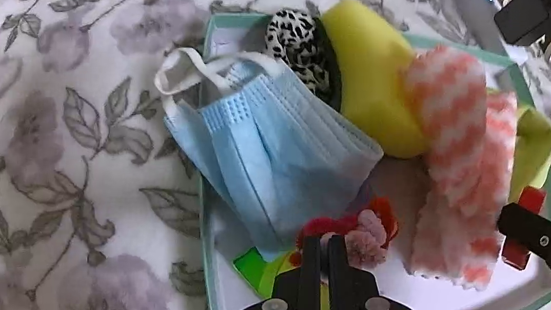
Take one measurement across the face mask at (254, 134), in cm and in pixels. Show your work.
Real size ~ 6.4 cm
Opposite edges: (203, 174), (311, 92)
Size in pixels = sqrt((311 - 203)**2 + (174 - 92)**2) = 136 px
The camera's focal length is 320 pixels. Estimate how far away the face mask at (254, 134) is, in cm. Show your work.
Depth = focal length * real size / size in pixels = 320 * 6.4 / 136 = 15.1 cm
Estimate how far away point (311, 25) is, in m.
0.191
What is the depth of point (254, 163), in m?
0.131
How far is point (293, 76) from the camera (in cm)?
14.5
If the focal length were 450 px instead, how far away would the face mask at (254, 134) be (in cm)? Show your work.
Depth = focal length * real size / size in pixels = 450 * 6.4 / 136 = 21.2 cm
